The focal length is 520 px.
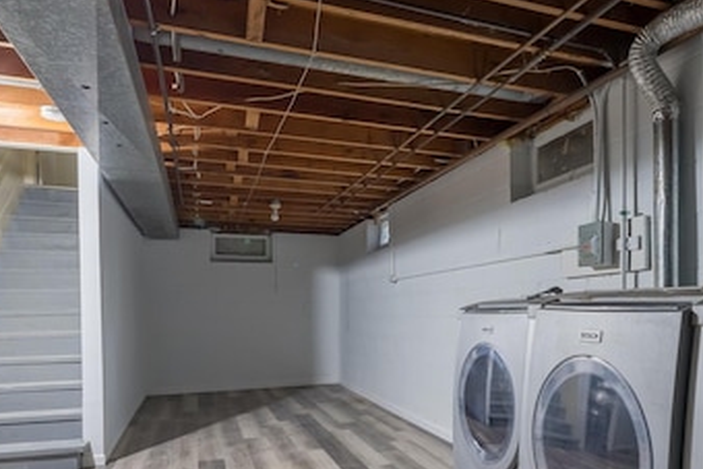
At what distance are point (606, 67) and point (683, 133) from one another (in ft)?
1.76

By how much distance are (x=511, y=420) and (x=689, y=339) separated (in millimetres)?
882

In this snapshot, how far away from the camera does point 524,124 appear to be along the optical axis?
10.1ft

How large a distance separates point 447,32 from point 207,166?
2881 mm

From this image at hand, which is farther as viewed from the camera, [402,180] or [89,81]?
[402,180]

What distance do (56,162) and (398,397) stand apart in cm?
539

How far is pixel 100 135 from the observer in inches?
125

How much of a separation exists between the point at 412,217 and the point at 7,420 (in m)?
3.62

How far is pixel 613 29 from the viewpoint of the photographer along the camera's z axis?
234 cm

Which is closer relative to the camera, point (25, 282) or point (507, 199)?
point (507, 199)

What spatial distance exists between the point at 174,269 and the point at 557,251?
5827mm

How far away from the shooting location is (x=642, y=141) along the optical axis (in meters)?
2.29

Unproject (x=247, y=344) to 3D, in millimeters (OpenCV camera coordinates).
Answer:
(-1414, 1603, 7583)

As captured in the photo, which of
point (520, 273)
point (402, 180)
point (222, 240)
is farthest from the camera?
point (222, 240)

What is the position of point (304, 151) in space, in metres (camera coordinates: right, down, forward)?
(-0.29, -0.57, 4.06)

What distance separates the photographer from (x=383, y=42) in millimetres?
2609

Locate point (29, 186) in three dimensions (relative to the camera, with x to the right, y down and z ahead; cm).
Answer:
(-325, -41, 619)

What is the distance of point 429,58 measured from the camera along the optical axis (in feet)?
8.70

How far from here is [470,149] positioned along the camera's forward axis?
3910mm

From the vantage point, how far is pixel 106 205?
4451 mm

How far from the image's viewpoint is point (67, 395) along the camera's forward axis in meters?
4.31

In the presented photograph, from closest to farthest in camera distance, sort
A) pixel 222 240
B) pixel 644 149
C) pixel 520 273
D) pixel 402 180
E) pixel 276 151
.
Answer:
pixel 644 149
pixel 520 273
pixel 276 151
pixel 402 180
pixel 222 240
